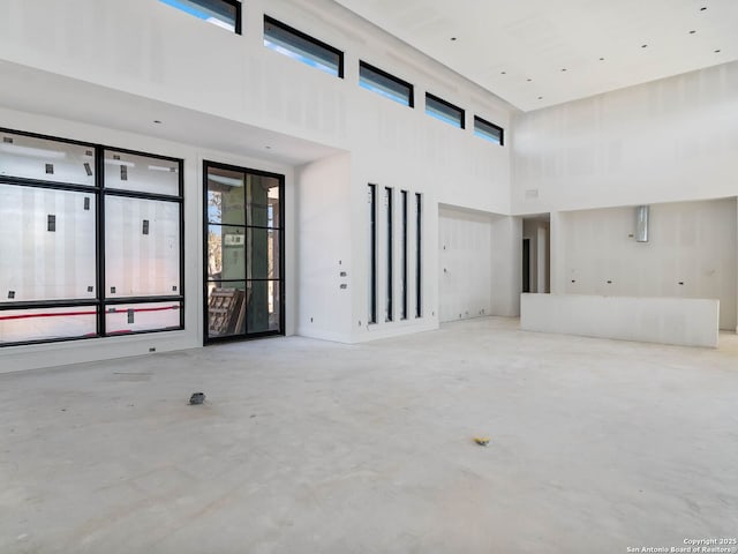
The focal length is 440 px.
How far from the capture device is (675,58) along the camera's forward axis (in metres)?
7.97

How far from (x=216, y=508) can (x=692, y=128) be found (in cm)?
1205

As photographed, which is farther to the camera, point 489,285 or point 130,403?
point 489,285

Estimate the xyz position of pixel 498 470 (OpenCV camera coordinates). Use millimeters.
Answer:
(866, 1289, 2906)

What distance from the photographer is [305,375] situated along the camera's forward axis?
5535 millimetres

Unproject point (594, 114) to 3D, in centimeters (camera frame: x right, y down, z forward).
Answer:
(581, -418, 1123)

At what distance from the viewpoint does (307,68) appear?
715 cm

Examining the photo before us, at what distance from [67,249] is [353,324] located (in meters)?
4.62

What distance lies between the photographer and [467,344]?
7.88m

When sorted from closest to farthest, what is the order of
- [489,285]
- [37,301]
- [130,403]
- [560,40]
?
[130,403]
[37,301]
[560,40]
[489,285]

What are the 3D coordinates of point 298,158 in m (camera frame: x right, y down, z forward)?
(-1.37, -2.28, 8.38)

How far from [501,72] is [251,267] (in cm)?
625

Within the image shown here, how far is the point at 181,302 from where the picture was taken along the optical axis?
24.2 ft

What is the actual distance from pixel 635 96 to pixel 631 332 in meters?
6.15

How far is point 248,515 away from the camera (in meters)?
2.36

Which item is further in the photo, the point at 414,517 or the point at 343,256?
the point at 343,256

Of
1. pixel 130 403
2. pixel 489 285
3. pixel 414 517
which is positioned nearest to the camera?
pixel 414 517

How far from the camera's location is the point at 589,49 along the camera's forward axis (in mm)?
7738

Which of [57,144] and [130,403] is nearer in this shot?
[130,403]

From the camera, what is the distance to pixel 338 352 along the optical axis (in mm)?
7121

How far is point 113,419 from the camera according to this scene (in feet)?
12.9

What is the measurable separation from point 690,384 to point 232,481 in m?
5.23

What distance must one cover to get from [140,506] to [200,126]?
5.43 meters
